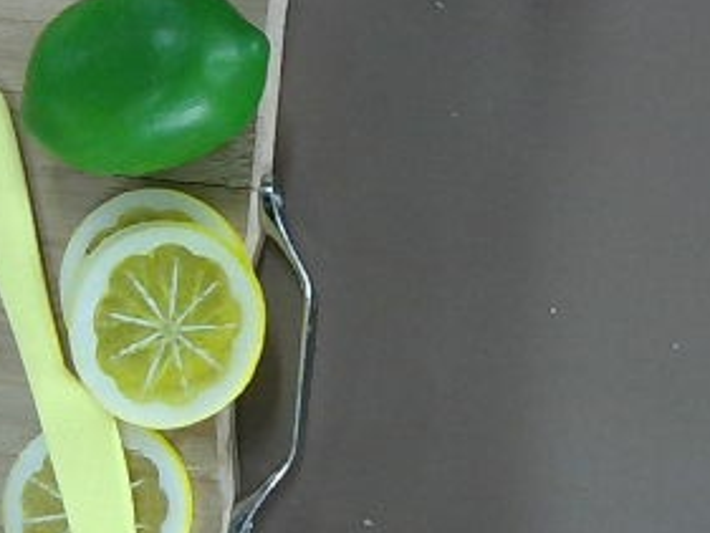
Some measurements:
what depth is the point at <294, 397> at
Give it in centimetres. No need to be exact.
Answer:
37cm
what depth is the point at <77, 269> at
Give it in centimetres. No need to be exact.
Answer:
36cm
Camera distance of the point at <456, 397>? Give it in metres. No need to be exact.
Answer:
0.36m
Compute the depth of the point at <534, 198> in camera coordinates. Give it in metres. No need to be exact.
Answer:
0.36m
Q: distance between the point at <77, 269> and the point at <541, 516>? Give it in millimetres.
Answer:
159mm
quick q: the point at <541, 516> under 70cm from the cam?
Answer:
yes
